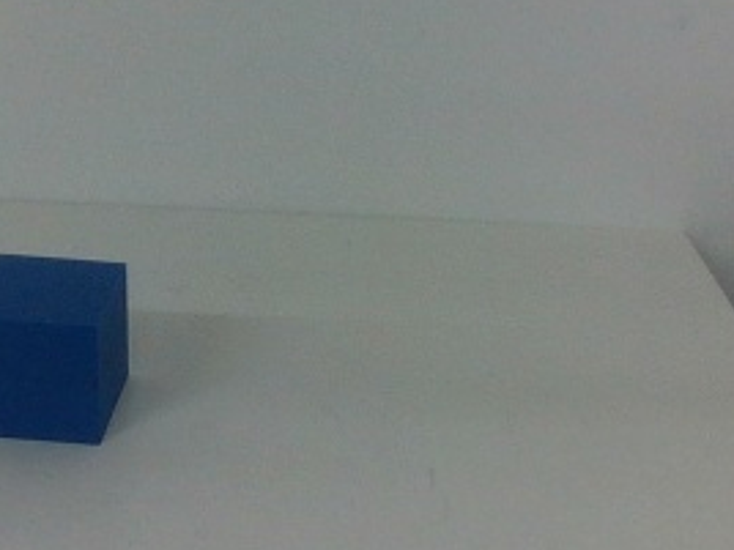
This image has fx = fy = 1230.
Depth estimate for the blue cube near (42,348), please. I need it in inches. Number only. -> 16.9
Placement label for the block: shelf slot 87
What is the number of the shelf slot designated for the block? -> The designated shelf slot is number 87.
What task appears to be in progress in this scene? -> The task is not clear, although it may involve handling the block resting on the surface.
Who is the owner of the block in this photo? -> The photo cannot tell.
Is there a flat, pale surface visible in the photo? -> Yes, a flat, pale surface is visible.
